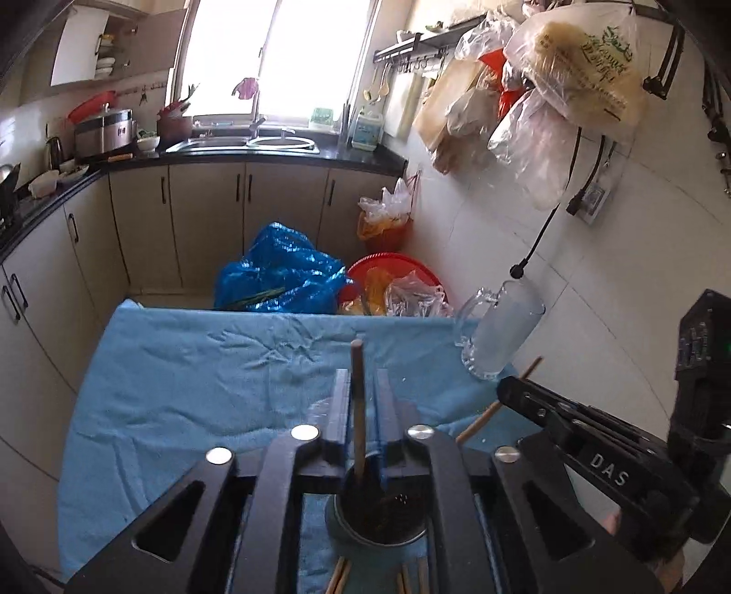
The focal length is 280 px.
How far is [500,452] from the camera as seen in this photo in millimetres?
65

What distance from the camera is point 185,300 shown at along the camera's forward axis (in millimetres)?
1312

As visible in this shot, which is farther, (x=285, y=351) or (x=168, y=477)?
(x=285, y=351)

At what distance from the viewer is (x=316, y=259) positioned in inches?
28.06

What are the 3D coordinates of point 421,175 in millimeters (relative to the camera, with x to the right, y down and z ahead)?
(237, -531, 1051)

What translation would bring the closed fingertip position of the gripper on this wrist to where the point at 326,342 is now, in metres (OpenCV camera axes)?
(-0.056, 0.022, 0.288)

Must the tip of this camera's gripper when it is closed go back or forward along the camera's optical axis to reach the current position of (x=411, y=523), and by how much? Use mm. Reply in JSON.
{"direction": "forward", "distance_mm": 38}

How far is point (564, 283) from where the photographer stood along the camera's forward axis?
0.480 metres

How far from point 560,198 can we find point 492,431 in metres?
0.476

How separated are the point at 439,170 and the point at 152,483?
1.031 m

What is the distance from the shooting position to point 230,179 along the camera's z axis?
1039 millimetres

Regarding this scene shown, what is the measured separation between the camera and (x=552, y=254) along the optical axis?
1.664 feet

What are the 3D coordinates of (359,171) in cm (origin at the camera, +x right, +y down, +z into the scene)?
(-1.9, -59.9, 116.7)

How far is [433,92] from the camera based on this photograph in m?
0.794

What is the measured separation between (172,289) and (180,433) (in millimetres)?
1379

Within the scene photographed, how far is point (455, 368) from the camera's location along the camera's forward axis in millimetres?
437

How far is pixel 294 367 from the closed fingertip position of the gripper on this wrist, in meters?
0.261

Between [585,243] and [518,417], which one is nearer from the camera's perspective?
[518,417]

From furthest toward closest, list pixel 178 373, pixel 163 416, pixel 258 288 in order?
pixel 258 288 → pixel 178 373 → pixel 163 416

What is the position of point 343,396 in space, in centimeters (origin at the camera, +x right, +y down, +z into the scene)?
(-0.7, 3.4, 10.0)

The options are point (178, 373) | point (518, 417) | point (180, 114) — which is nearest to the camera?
point (178, 373)

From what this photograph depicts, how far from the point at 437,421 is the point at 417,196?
0.971 m

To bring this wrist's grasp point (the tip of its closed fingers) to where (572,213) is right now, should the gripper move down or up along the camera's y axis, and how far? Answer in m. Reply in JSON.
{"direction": "up", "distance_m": 0.218}

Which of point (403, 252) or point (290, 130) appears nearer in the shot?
point (403, 252)

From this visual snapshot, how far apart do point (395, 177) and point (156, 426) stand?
1.290 m

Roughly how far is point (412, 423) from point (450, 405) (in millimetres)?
330

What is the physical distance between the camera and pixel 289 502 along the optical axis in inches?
2.05
